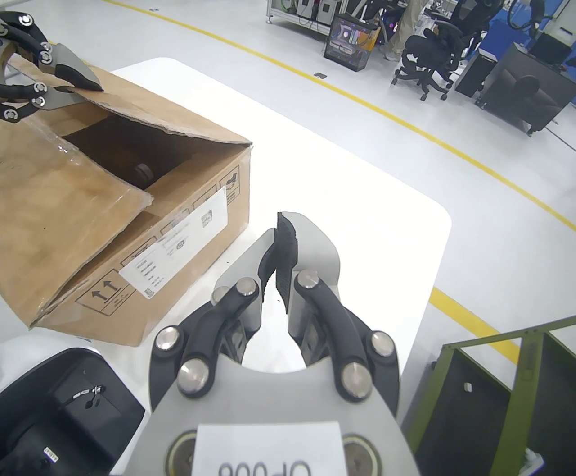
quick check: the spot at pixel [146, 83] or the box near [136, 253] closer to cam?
The nearer one is the box near [136, 253].
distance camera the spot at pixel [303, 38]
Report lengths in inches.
It's about 107.2 in away.
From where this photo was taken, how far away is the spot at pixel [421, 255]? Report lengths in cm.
Around 39.5 cm.
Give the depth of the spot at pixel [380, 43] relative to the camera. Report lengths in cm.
I'd estimate 286.0 cm.
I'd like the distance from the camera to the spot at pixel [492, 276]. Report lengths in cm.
Its depth is about 116.4 cm.
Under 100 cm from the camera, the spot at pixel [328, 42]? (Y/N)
N
